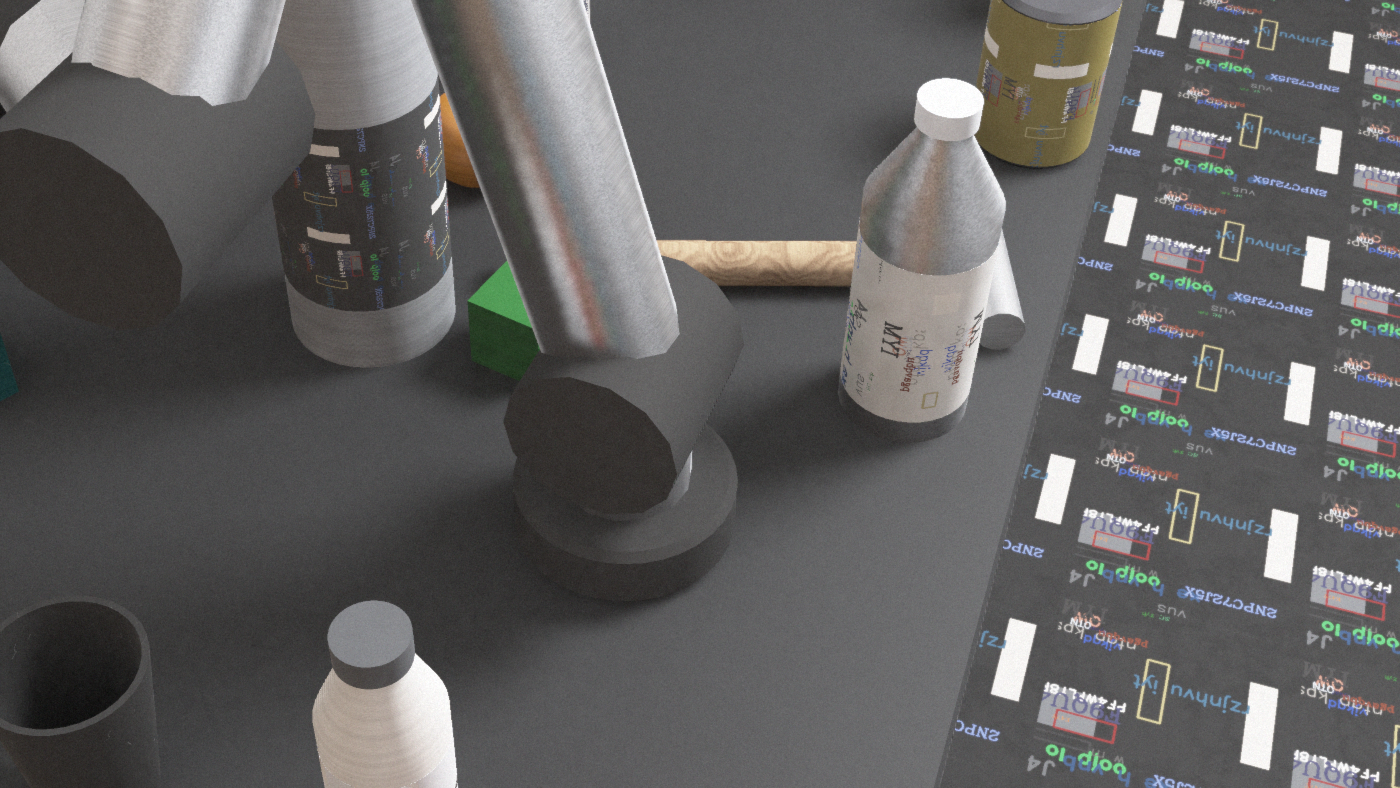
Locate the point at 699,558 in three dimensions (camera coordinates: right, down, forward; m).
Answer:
(0.000, 0.077, 0.864)

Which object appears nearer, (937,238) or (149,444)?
(937,238)

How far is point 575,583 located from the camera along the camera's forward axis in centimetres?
86.3

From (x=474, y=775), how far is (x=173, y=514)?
21.4 centimetres

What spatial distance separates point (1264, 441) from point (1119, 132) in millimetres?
577

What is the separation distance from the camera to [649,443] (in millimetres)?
792

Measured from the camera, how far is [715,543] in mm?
869

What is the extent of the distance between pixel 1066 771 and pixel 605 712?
104.7 cm

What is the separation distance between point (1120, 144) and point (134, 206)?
6.729ft

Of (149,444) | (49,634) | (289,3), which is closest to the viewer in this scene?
(49,634)

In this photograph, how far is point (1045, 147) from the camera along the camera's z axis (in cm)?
109.9

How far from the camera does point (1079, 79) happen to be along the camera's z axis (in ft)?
3.503

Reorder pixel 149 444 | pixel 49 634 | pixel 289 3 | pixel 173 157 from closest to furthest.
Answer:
pixel 173 157, pixel 49 634, pixel 289 3, pixel 149 444

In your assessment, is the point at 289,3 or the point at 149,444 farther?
the point at 149,444

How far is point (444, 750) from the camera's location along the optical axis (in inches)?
27.42

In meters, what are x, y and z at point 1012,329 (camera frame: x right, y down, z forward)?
(0.168, -0.035, 0.991)

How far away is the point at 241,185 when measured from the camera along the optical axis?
62.0cm

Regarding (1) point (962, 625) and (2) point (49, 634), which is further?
(1) point (962, 625)

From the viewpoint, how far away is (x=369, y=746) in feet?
2.204

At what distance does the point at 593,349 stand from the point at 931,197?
0.179m

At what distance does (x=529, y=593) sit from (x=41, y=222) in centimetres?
33.3

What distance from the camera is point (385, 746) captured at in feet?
2.206

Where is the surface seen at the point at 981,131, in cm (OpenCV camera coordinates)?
(17.0, -15.8, 111.6)
